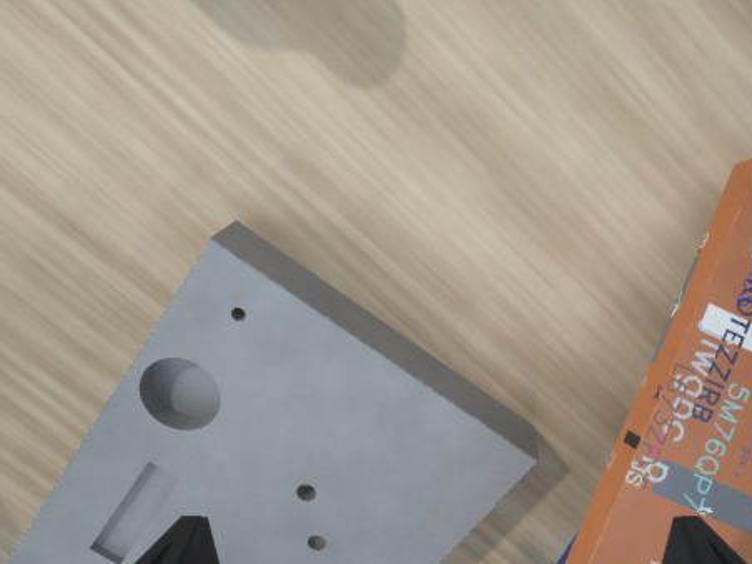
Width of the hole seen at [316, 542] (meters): 0.007
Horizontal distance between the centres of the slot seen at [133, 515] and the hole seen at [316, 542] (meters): 0.072
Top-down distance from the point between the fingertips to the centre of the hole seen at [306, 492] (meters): 0.081
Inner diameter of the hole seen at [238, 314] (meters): 0.005
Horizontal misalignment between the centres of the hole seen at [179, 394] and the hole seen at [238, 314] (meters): 0.040
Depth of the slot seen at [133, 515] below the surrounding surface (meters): 0.003
